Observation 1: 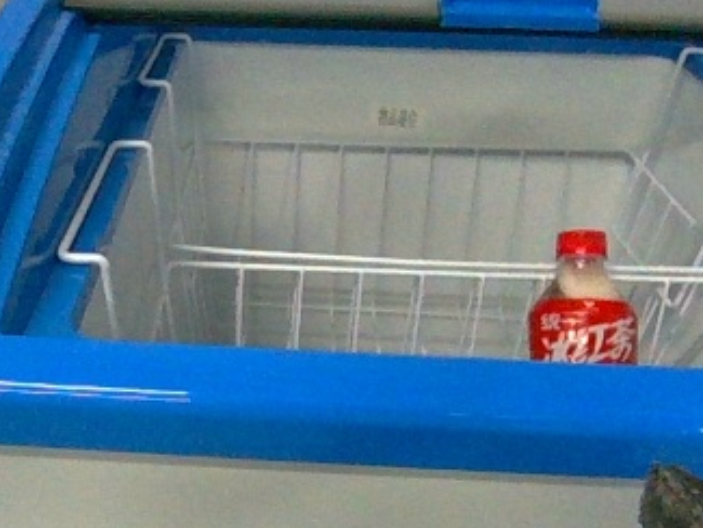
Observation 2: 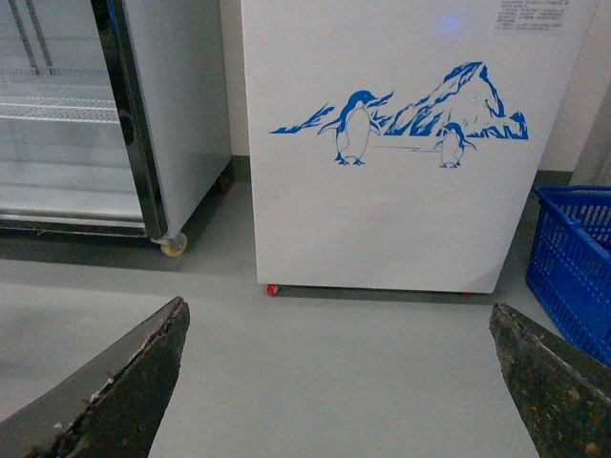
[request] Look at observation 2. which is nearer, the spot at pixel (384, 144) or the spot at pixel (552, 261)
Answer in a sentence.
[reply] That's the spot at pixel (384, 144).
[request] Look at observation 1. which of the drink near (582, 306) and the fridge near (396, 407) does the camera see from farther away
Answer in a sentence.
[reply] The drink is deeper.
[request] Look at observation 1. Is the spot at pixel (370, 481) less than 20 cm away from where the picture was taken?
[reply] No
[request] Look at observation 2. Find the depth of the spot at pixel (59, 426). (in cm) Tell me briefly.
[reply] Approximately 5.9 cm.
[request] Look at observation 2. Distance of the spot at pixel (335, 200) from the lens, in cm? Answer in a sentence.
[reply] The depth is 70.9 cm.
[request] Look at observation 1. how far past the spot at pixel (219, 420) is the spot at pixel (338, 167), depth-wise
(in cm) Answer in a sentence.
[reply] That's about 55.9 cm.
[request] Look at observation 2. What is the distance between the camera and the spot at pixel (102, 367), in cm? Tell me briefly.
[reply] 7.1 cm from the camera.
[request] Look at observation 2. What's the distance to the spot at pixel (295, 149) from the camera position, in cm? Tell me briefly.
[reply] Maybe 66.0 cm.
